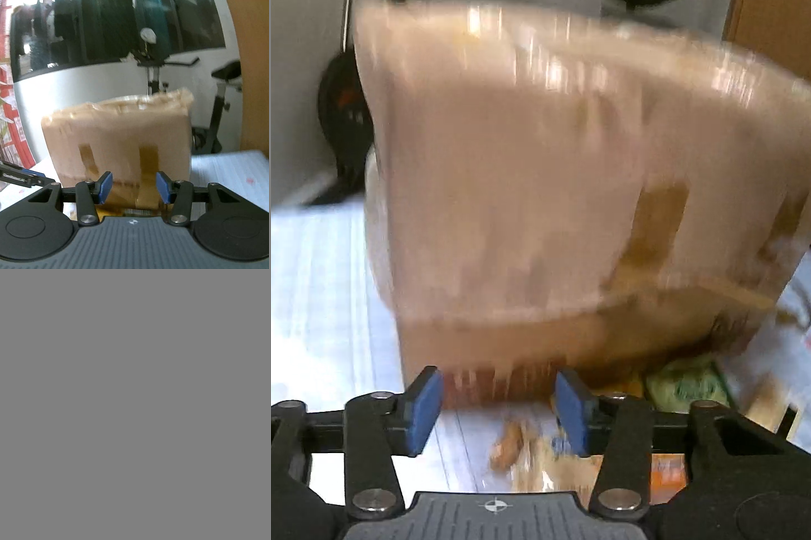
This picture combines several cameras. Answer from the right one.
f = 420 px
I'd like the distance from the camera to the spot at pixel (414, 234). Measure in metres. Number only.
0.16
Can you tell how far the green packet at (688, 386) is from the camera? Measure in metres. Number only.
0.31
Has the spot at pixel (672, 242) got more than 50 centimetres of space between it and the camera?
No
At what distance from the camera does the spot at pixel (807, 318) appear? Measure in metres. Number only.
0.40
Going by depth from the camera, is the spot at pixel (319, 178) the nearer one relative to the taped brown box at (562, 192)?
No
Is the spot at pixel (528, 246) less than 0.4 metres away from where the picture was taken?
Yes
